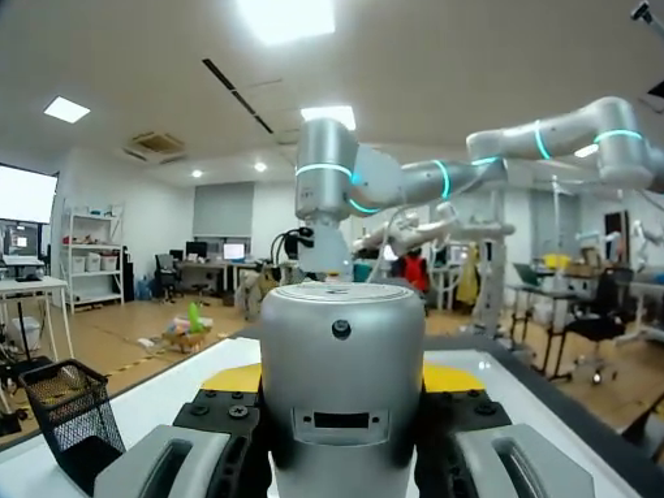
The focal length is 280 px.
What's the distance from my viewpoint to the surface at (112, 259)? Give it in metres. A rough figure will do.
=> 3.61
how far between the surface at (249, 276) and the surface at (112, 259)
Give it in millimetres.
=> 2651
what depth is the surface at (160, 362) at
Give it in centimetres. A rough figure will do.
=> 192
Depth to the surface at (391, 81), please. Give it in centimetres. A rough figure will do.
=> 229
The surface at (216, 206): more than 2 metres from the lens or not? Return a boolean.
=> true
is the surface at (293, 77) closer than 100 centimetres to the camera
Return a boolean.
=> false
